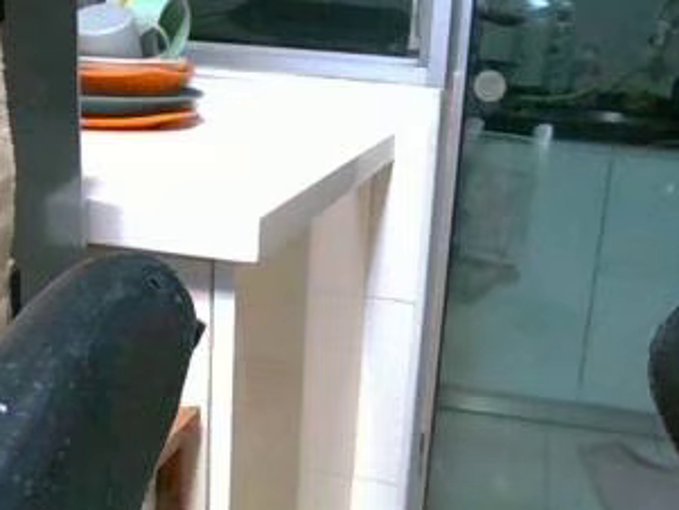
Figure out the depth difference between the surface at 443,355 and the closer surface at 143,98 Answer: Estimated 10.1 inches.
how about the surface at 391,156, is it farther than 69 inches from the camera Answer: no
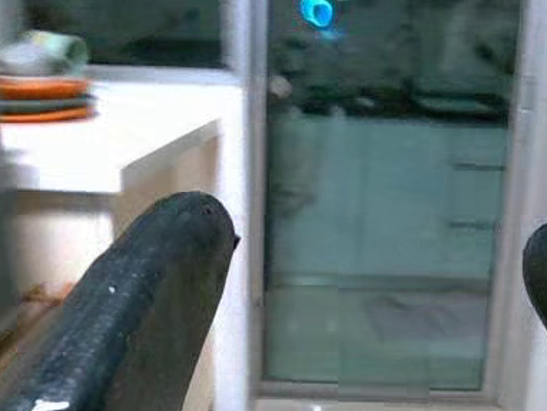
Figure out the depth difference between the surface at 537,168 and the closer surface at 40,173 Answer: Estimated 16.2 inches.
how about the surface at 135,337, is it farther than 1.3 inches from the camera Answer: yes
